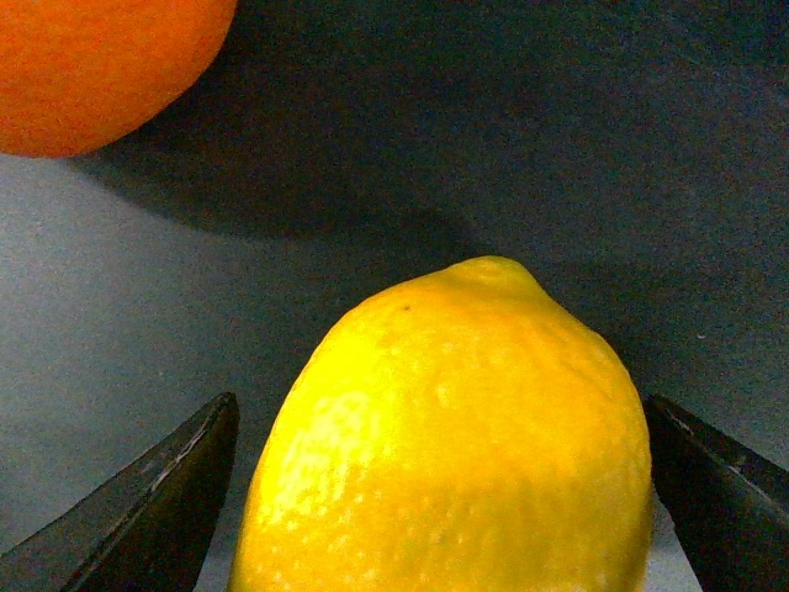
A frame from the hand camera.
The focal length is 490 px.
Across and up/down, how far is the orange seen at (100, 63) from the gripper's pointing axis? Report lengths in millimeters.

Move the gripper 56 mm left and 64 mm up.

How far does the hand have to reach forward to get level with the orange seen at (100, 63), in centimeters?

The orange seen at (100, 63) is 1.3 cm ahead.

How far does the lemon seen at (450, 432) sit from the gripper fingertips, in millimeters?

roughly 38 mm

